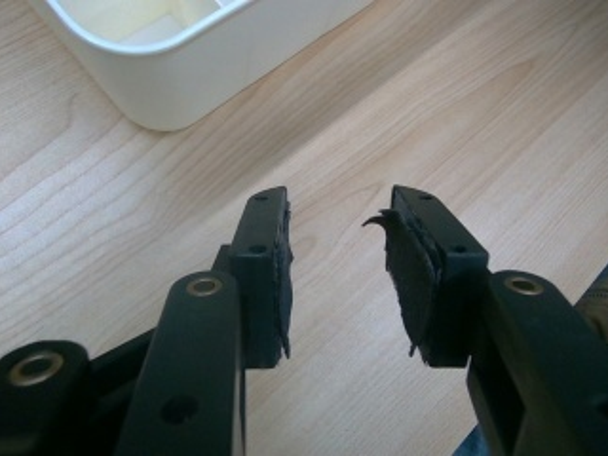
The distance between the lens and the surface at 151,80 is 6.1 inches.
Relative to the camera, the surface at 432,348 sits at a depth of 3.4 inches.
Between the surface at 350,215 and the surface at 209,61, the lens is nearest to the surface at 209,61.
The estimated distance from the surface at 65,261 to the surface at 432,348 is 6.7 inches.
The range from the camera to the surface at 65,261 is 7.4 inches.
